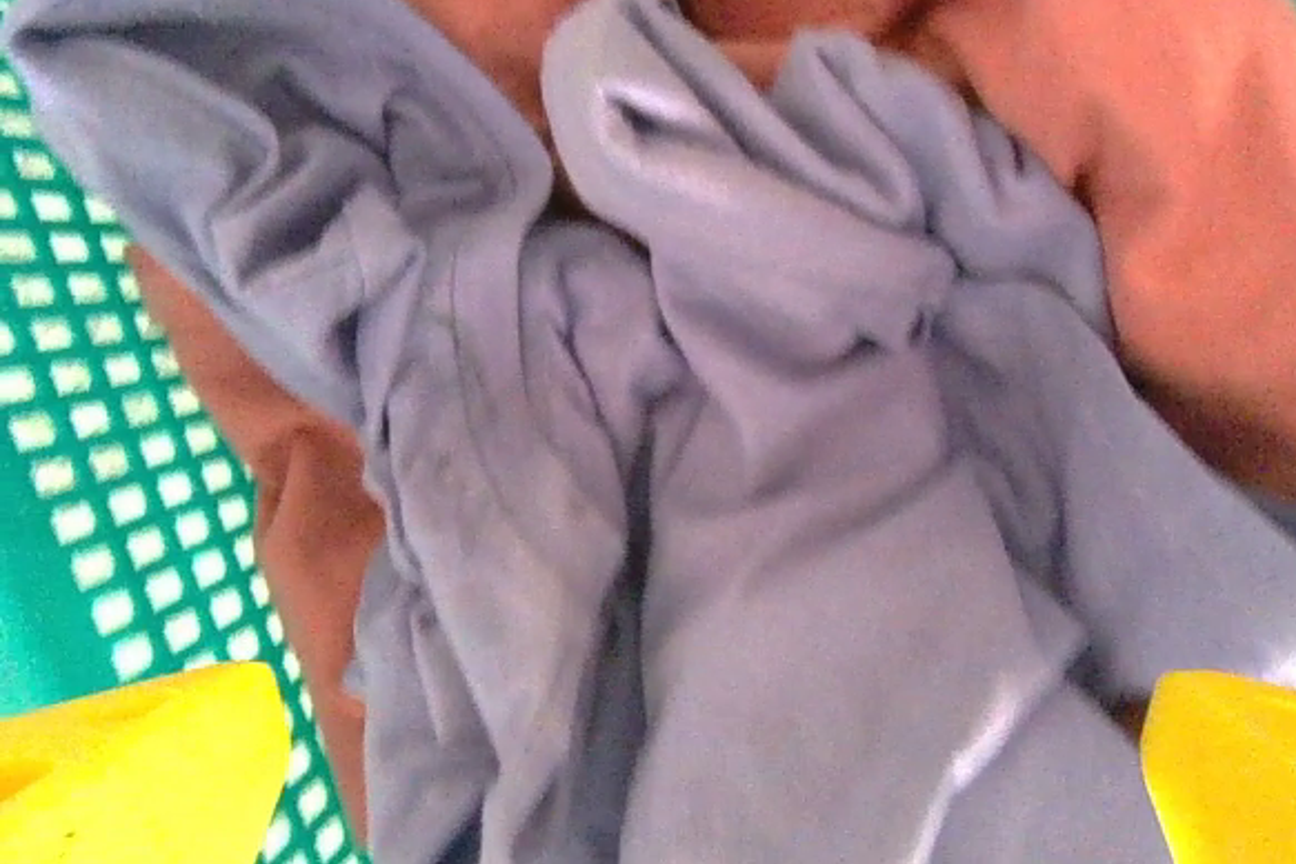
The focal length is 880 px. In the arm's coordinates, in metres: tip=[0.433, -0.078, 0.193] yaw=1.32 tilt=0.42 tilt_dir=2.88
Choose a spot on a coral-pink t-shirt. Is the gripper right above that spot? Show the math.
Coral-pink t-shirt: at (1157, 167)
Going straight down, the gripper lands at: (716, 539)
Offset right in the image ≈ 0.078 m
Offset up in the image ≈ 0.073 m
Image right, in the arm's axes = (cos(yaw), sin(yaw)) = (cos(1.32), sin(1.32)) = (0.248, 0.969)
Image up, in the arm's axes = (-sin(yaw), cos(yaw)) = (-0.969, 0.248)
Move = offset right × image right + offset up × image up = 0.078 × (0.248, 0.969) + 0.073 × (-0.969, 0.248) = (-0.051, 0.094) m
New position = tip + move = (0.433, -0.078) + (-0.051, 0.094) = (0.382, 0.016) m
Distance to move = √((-0.051)² + 0.094²) = 0.107 m
Lined up (within 0.02 m)? 0.107 ≥ 0.02, so no
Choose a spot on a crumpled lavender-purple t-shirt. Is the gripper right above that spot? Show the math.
Crumpled lavender-purple t-shirt: at (779, 500)
Going straight down, the gripper lands at: (716, 539)
Offset right in the image ≈ 0.013 m
Offset up in the image ≈ 0.009 m
Image right, in the arm's axes = (cos(yaw), sin(yaw)) = (cos(1.32), sin(1.32)) = (0.248, 0.969)
Image up, in the arm's axes = (-sin(yaw), cos(yaw)) = (-0.969, 0.248)
Move = offset right × image right + offset up × image up = 0.013 × (0.248, 0.969) + 0.009 × (-0.969, 0.248) = (-0.005, 0.015) m
New position = tip + move = (0.433, -0.078) + (-0.005, 0.015) = (0.428, -0.063) m
Distance to move = √((-0.005)² + 0.015²) = 0.016 m
Lined up (within 0.02 m)? 0.016 < 0.02, so yes
